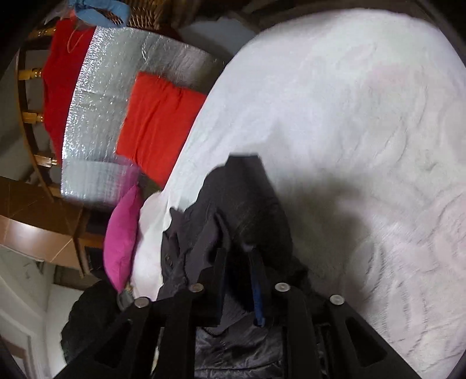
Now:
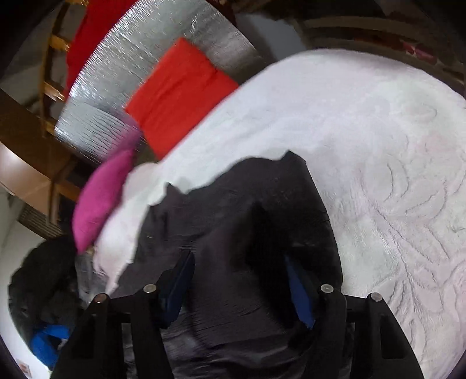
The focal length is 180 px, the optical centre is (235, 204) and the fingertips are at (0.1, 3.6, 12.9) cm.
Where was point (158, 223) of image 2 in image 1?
[170, 244]
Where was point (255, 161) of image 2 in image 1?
[216, 170]
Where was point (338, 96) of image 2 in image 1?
[280, 72]
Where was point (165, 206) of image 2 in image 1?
[174, 228]
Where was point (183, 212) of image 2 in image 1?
[185, 229]
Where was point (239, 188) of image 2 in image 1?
[212, 199]
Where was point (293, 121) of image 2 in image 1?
[248, 115]
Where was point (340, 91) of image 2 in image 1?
[281, 67]
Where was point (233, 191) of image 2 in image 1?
[209, 203]
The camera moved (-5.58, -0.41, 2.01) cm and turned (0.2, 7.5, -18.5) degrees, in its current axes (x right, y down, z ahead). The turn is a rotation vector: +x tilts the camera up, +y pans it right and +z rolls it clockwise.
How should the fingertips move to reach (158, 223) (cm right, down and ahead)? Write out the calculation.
Match in image 1: (170, 244)
Lens distortion: small
Corrected for the turn = (170, 244) rotated by (-0.2, -7.5, 18.5) degrees = (132, 219)
Parallax in x = 132 - 158 = -26 px
Pixels from centre = 132 - 235 = -103 px
Depth = (focal length * move right - pixels from centre * move ahead) / parallax = (180 * (-5.58) - (-103) * 2.01) / (-26) = (-1004.4 - (-207.03)) / (-26) = -797.37 / (-26) = 30.7 cm
Right of the camera ~ -14.0 cm
Down from the camera ~ 3.4 cm
Offset = (right, down, depth) - fingertips = (-14.0, 3.4, 30.7) - (0.1, 3.6, 12.9) = (-14.1, -0.2, 17.8) cm
Between the fingers? no
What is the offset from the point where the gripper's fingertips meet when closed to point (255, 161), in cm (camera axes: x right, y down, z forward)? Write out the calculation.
Match in image 1: (216, 170)
Lens distortion: small
Corrected for the turn = (216, 170) rotated by (-0.2, -7.5, 18.5) degrees = (204, 162)
Parallax in x = 204 - 255 = -51 px
Pixels from centre = 204 - 235 = -31 px
Depth = (focal length * move right - pixels from centre * move ahead) / parallax = (180 * (-5.58) - (-31) * 2.01) / (-51) = (-1004.4 - (-62.31)) / (-51) = -942.09 / (-51) = 18.5 cm
Right of the camera ~ 2.2 cm
Down from the camera ~ -4.5 cm
Offset = (right, down, depth) - fingertips = (2.2, -4.5, 18.5) - (0.1, 3.6, 12.9) = (2.1, -8.1, 5.6) cm
Between the fingers? no
